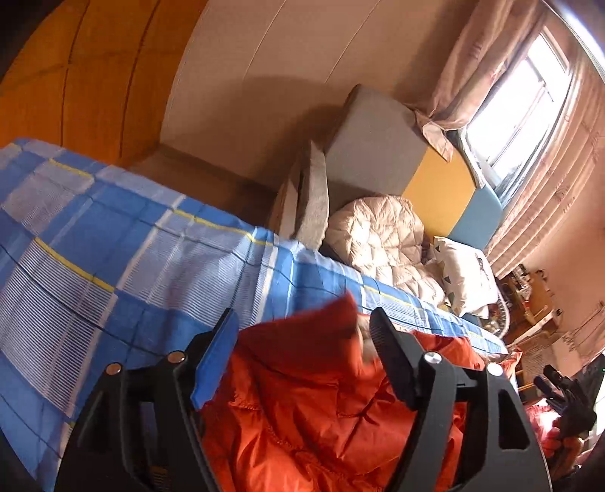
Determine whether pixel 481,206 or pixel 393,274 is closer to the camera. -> pixel 393,274
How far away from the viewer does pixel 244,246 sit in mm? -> 317
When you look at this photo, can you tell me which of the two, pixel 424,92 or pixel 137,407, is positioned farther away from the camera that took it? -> pixel 424,92
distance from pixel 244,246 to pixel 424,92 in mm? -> 1158
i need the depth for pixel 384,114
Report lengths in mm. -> 761
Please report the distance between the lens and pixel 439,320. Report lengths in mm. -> 433
